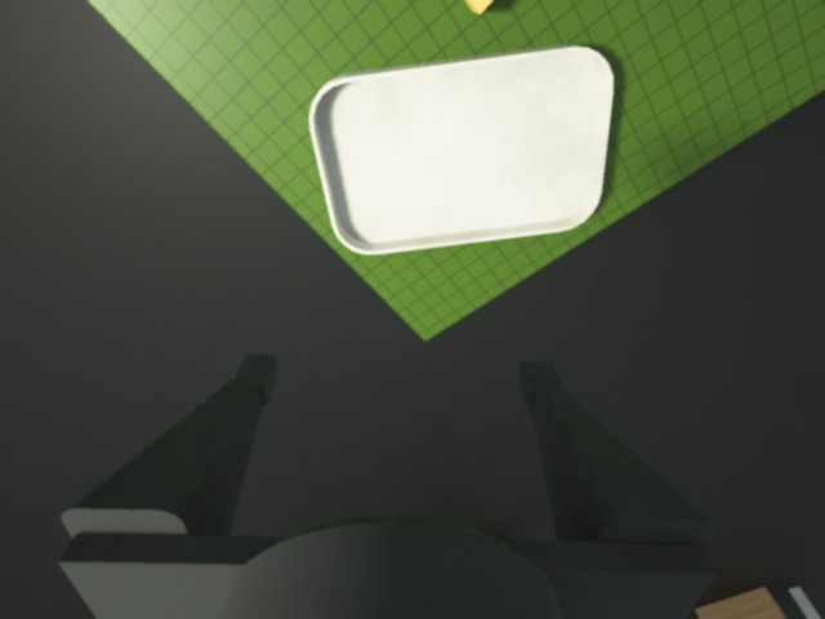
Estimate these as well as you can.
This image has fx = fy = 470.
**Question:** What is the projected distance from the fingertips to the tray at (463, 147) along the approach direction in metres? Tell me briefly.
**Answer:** Looks like 0.251 meters.

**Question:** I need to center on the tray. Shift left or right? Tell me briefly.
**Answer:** Right.

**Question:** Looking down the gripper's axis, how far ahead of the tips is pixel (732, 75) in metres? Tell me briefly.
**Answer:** About 0.260 meters, forward only.

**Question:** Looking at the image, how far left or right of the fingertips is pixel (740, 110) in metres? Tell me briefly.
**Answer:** Something like 0.246 meters to the right.

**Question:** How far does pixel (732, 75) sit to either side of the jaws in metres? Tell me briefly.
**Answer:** Best guess: 0.231 meters to the right.

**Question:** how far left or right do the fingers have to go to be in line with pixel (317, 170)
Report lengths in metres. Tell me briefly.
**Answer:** 0.067 meters to the left, roughly.

